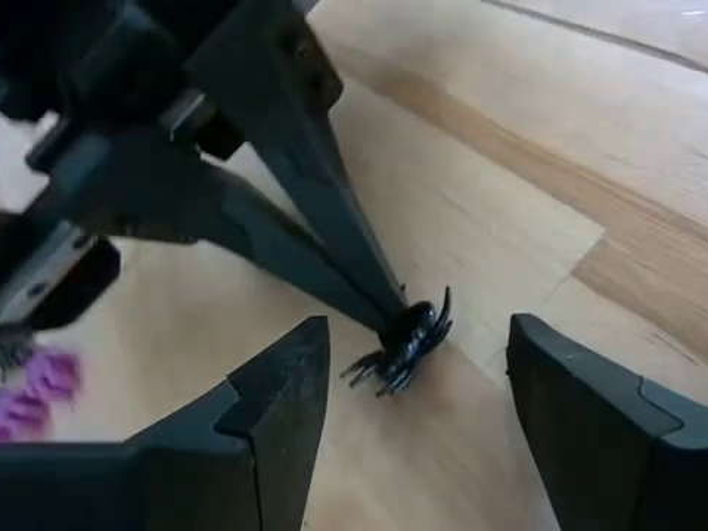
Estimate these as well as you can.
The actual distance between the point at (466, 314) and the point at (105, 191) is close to 3 inches.
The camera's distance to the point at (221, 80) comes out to 4 inches.
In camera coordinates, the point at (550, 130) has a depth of 5 inches.
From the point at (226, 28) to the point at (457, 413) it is 4 inches.
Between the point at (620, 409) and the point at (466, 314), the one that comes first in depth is the point at (620, 409).
